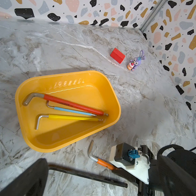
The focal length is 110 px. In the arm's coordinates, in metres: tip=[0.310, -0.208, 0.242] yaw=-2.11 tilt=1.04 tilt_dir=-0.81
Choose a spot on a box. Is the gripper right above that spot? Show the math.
Box: pixel (86, 94)
Where the gripper would land: (63, 166)
Gap right in the picture: about 0.038 m
Gap up in the picture: about 0.190 m
Picture right, in the arm's axes = (cos(yaw), sin(yaw)) = (cos(-2.11), sin(-2.11)) = (-0.513, -0.858)
Picture up, in the arm's axes = (-sin(yaw), cos(yaw)) = (0.858, -0.513)
Move = gap right * picture right + gap up * picture up = 0.038 * (-0.513, -0.858) + 0.190 * (0.858, -0.513) = (0.144, -0.130) m
New position = tip + move = (0.310, -0.208) + (0.144, -0.130) = (0.454, -0.338) m
Length of the move = sqrt(0.144^2 + (-0.130)^2) = 0.194 m
Lined up (within 0.02 m)? 0.194 >= 0.02, so no
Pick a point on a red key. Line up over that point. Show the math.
Red key: pixel (73, 104)
Where the gripper would land: (63, 166)
Gap right in the picture: about 0.001 m
Gap up in the picture: about 0.143 m
Picture right, in the arm's axes = (cos(yaw), sin(yaw)) = (cos(-2.11), sin(-2.11)) = (-0.513, -0.858)
Picture up, in the arm's axes = (-sin(yaw), cos(yaw)) = (0.858, -0.513)
Move = gap right * picture right + gap up * picture up = 0.001 * (-0.513, -0.858) + 0.143 * (0.858, -0.513) = (0.122, -0.074) m
New position = tip + move = (0.310, -0.208) + (0.122, -0.074) = (0.432, -0.282) m
Length of the move = sqrt(0.122^2 + (-0.074)^2) = 0.143 m
Already lined up (within 0.02 m)? 0.143 >= 0.02, so no
